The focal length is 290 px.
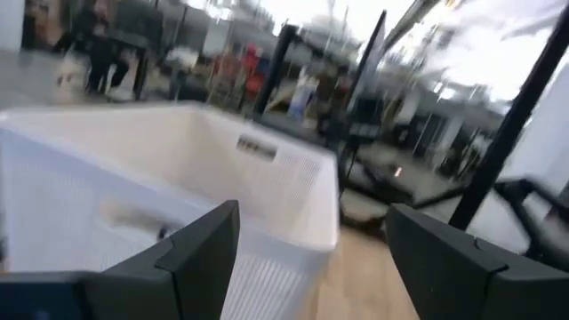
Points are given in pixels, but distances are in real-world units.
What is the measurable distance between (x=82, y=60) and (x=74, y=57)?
0.364ft

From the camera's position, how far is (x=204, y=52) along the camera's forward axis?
13.256 feet

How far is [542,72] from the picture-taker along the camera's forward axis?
0.64 m

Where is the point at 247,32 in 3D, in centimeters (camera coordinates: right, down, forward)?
(-53.1, -175.7, 387.1)

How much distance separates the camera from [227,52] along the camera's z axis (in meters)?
3.98

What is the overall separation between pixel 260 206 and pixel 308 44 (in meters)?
0.84

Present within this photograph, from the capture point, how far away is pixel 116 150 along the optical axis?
1.222ft

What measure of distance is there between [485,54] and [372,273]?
12.900 feet

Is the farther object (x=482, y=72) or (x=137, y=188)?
(x=482, y=72)

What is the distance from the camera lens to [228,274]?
9.1cm

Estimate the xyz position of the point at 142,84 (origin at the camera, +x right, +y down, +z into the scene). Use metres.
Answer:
(-1.814, -0.978, 3.600)

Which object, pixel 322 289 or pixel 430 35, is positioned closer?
pixel 322 289

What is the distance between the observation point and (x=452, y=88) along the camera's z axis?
11.772 feet

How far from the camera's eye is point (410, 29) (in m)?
3.68

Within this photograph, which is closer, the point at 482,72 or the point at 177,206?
the point at 177,206

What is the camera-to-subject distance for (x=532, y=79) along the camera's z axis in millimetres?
645

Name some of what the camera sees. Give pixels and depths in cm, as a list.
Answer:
- basket wall (178,178): 54.5 cm

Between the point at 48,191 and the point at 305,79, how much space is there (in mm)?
1316
